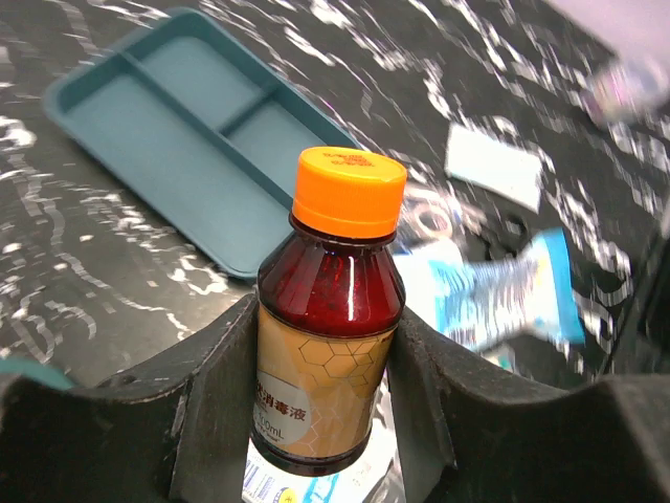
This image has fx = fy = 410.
So how far away from us is the point at x=576, y=171 in this picture?
43.2 cm

What's the distance from my viewpoint to the point at x=498, y=170?
40.7 cm

Looking from the camera, how much further away is the point at x=245, y=38 than the point at x=111, y=122?
5.8 cm

What's the distance to the point at x=430, y=168 from the camera position?
39.2 cm

What's the distance from my viewpoint to the point at x=271, y=380?
11.9 cm

